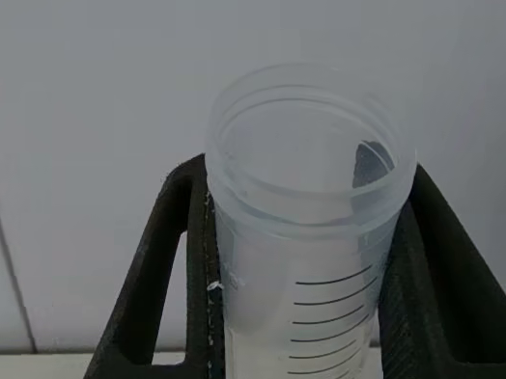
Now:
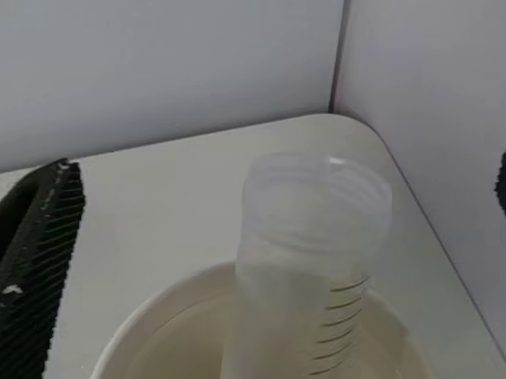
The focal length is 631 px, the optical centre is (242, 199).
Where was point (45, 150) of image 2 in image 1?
[359, 336]
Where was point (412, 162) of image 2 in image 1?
out of view
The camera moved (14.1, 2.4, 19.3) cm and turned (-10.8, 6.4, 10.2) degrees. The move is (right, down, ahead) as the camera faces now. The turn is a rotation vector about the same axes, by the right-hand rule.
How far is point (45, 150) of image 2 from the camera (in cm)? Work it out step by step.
Same point in image 1: (359, 336)
Lens distortion: small
Without the rotation = (359, 336) rotated by (10.8, -6.4, -10.2) degrees = (297, 199)
Disparity in x = 297 − 45 = 252 px
Pixels from centre = 297 − 242 = 55 px
Depth = (focal length × move right − pixels from centre × move ahead) ÷ disparity = (631 × 14.1 − 55 × 19.3) ÷ 252 = (8897.1 − 1061.5) ÷ 252 = 7835.6 ÷ 252 = 31.1 cm
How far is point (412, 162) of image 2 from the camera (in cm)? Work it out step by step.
Same point in image 1: out of view, so can't triangulate
Estimated depth ≈ 27.3 cm
